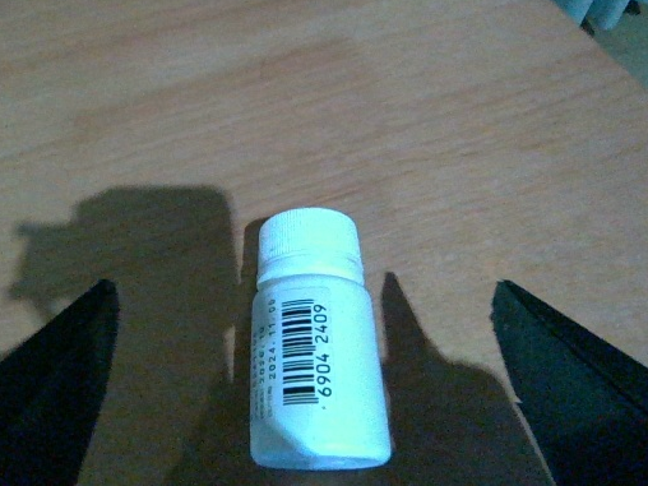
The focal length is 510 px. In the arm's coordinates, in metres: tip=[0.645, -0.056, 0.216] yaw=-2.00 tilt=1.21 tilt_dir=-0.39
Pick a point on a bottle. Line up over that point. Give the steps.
Bottle: pixel (314, 339)
Going straight down, the gripper lands at: (302, 330)
Gap right in the picture: about 0.002 m
Gap up in the picture: about -0.002 m
Picture right, in the arm's axes = (cos(yaw), sin(yaw)) = (cos(-2.00), sin(-2.00)) = (-0.416, -0.909)
Picture up, in the arm's axes = (-sin(yaw), cos(yaw)) = (0.909, -0.416)
Move = gap right * picture right + gap up * picture up = 0.002 * (-0.416, -0.909) + (-0.002) * (0.909, -0.416) = (-0.003, -0.001) m
New position = tip + move = (0.645, -0.056) + (-0.003, -0.001) = (0.642, -0.057) m
Distance to move = sqrt((-0.003)^2 + (-0.001)^2) = 0.003 m
Lined up before the move (within 0.02 m)? 0.003 < 0.02, so yes
